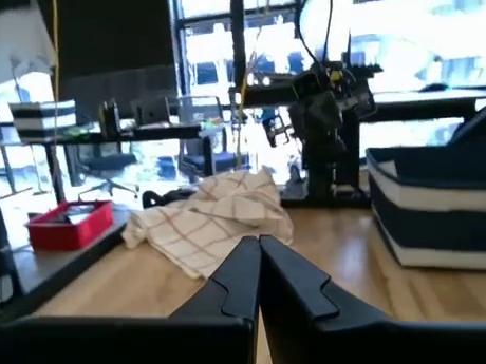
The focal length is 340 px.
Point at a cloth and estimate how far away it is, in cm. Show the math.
Location: (195, 227)
Edges: (156, 248), (279, 197)
Span in the image = √((279 − 156)² + (248 − 197)²) = 133 px
Physical span ≈ 25.1 cm
Distance = focal length × physical span / span in the image = 340 × 25.1 / 133 = 64.2 cm
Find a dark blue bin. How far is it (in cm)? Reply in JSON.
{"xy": [463, 196], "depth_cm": 40.2}
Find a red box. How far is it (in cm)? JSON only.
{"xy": [57, 236], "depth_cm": 264.0}
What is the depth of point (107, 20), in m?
3.277
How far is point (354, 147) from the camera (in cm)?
105.2
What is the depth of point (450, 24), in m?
2.892
